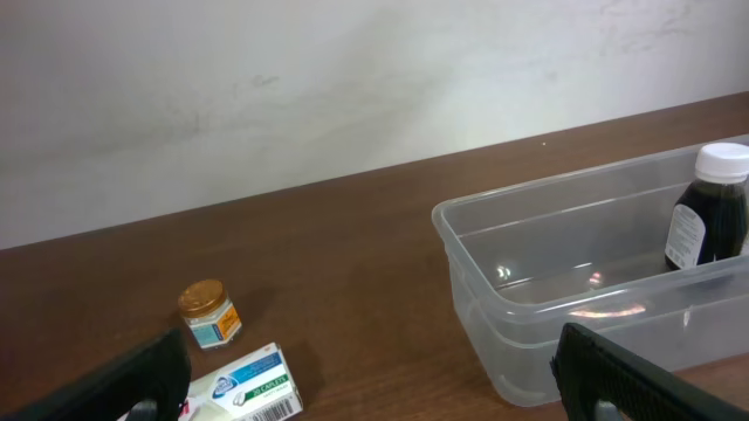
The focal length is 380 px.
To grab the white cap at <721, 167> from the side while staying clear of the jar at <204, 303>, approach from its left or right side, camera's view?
right
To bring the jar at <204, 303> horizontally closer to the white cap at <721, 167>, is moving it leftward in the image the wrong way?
yes
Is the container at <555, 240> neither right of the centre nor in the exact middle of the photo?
no
